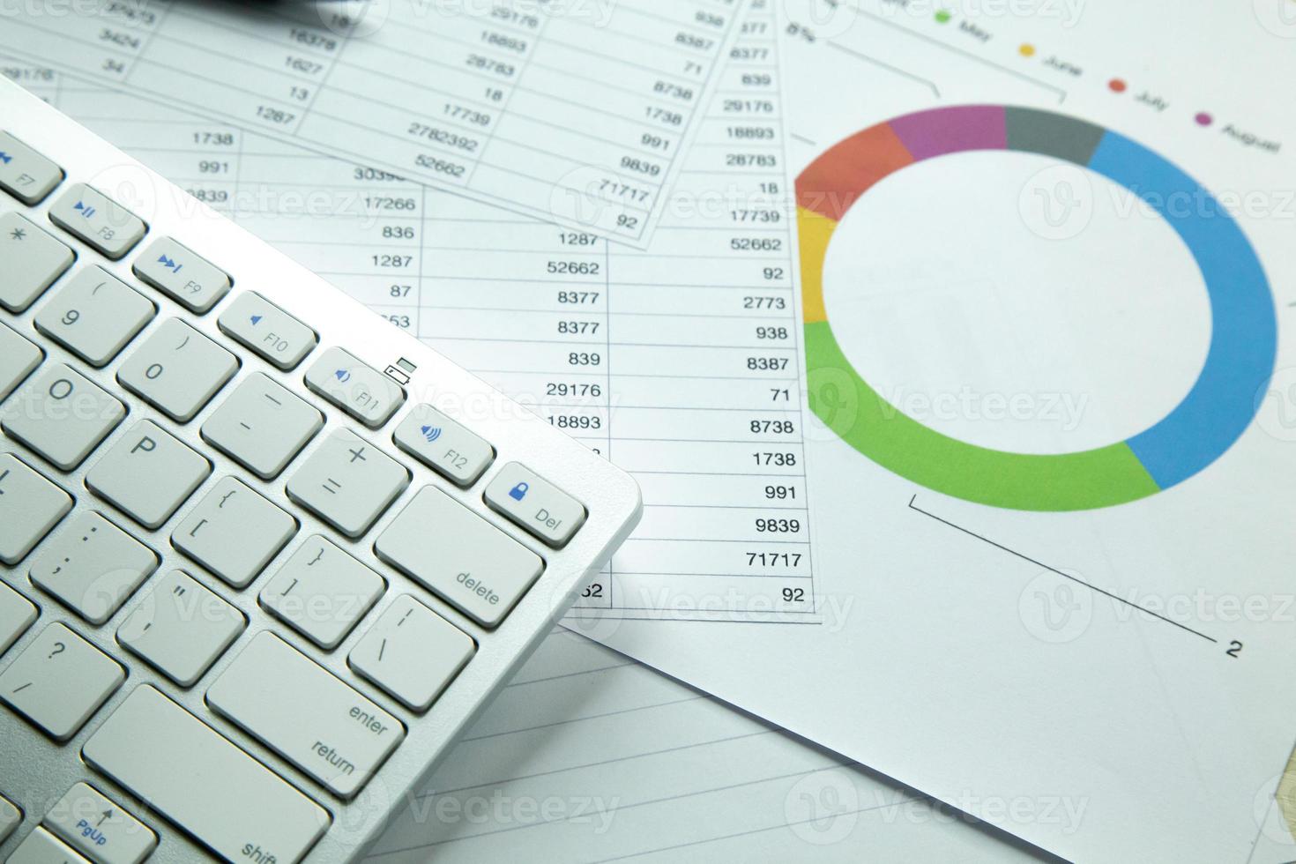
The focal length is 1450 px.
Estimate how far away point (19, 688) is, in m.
0.24
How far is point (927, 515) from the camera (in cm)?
29.5
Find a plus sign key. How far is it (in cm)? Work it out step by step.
Position in the image: (347, 482)
Opposite edges: (288, 483), (408, 480)
Size in pixels = √((408 - 288)² + (483 - 480)²) = 120 px
True size ≈ 2.1 cm
Distance from the camera = focal length · true size / size in pixels = 1450 · 2.1 / 120 = 25.4 cm
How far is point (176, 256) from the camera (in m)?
0.27
